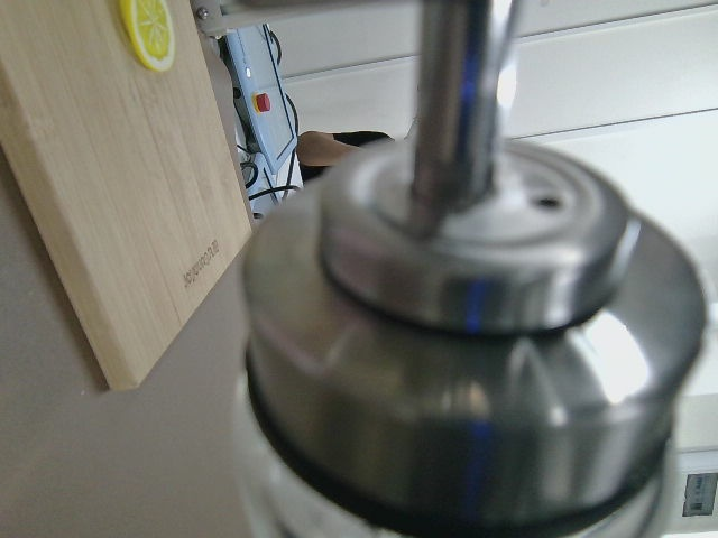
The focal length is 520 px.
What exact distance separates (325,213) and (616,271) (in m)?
0.113

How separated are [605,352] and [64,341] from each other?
9.71 inches

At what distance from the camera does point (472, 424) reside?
13.9 centimetres

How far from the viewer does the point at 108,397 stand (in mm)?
289

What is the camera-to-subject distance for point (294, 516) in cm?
18.3

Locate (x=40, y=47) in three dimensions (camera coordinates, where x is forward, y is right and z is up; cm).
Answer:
(24.6, -15.3, 10.5)

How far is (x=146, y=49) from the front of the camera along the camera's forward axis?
32.9 cm

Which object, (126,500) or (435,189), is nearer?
(435,189)

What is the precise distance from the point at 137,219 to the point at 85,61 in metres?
0.090

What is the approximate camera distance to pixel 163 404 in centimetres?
34.2

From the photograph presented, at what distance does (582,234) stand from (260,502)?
15.9cm

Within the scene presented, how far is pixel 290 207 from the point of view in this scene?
223mm

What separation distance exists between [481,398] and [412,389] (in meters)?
0.019

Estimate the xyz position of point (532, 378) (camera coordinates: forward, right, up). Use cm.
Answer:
(15.2, 5.0, -3.2)

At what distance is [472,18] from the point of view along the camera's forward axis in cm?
14.7

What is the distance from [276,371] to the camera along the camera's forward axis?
162 millimetres

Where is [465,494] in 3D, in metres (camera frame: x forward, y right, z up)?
(0.146, 0.030, -0.064)

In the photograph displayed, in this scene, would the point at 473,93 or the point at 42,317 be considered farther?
the point at 42,317

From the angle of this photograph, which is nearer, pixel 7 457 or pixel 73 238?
pixel 7 457

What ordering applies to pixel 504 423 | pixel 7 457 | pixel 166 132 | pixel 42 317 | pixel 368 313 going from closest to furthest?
pixel 504 423, pixel 368 313, pixel 7 457, pixel 42 317, pixel 166 132

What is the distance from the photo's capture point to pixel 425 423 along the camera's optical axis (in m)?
0.140

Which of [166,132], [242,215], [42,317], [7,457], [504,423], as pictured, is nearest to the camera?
[504,423]

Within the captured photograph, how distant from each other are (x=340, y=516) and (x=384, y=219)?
101mm
